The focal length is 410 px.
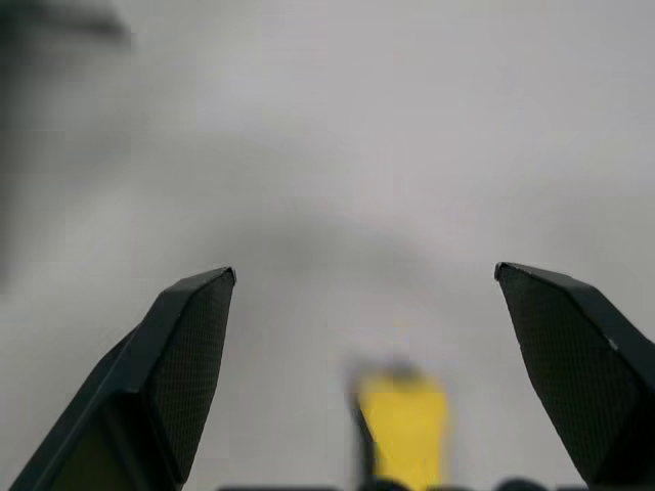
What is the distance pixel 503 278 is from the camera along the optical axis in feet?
0.33

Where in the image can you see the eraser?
[401,423]

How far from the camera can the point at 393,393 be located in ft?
0.56

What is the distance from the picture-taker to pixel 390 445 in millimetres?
162

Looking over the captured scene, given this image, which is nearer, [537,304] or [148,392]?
[148,392]

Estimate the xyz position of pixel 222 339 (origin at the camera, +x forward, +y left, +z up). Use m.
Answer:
(0.094, 0.023, -0.022)

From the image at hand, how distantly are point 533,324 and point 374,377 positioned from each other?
0.11 metres

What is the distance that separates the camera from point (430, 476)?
0.511 ft

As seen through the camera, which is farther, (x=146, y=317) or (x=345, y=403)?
(x=345, y=403)

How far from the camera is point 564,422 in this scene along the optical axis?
7.5 cm

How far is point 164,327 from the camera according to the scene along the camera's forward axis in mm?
68

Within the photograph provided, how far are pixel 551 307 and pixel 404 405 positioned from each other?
4.16 inches

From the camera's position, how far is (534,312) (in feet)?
0.28

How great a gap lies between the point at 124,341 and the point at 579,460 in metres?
0.08

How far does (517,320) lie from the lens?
9.4cm

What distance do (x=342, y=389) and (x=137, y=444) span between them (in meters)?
0.13

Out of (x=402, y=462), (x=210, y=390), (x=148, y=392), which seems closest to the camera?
(x=148, y=392)

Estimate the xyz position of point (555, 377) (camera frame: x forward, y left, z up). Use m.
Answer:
(0.078, -0.046, -0.026)
